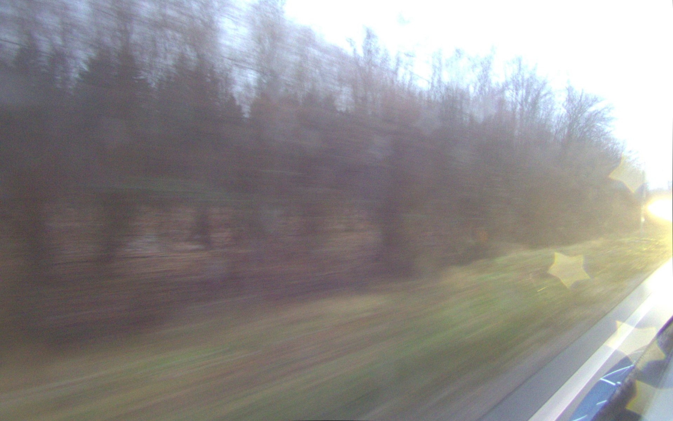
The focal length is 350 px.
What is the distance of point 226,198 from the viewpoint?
5721 mm

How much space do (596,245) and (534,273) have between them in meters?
8.36

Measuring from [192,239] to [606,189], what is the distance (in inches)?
1271

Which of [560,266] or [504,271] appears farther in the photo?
[560,266]

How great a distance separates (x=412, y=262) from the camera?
33.4 feet

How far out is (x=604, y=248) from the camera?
1424cm

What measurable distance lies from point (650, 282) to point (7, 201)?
11173mm

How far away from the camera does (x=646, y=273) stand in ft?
27.3

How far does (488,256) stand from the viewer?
12395mm

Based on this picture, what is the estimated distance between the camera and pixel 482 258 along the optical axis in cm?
1163

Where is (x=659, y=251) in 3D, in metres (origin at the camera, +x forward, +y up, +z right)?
(12.26, -1.53, 11.53)

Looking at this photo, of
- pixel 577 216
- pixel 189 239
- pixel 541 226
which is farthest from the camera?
pixel 577 216

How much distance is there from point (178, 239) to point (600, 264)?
10690 mm

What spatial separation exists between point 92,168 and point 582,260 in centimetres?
1370

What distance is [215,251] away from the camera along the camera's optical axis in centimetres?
613

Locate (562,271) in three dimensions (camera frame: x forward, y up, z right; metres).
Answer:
(8.77, -1.58, 5.82)

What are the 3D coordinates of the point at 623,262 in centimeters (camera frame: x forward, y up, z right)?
(989, -154, 828)

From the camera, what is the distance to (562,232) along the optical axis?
1863cm

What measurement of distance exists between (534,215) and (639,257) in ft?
15.1

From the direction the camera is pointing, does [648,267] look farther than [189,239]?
Yes

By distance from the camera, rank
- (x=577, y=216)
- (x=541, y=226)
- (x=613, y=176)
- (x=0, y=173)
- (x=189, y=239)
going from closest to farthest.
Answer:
(x=0, y=173)
(x=189, y=239)
(x=541, y=226)
(x=577, y=216)
(x=613, y=176)

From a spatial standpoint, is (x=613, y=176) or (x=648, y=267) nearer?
(x=648, y=267)

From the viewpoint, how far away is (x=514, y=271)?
28.7 ft
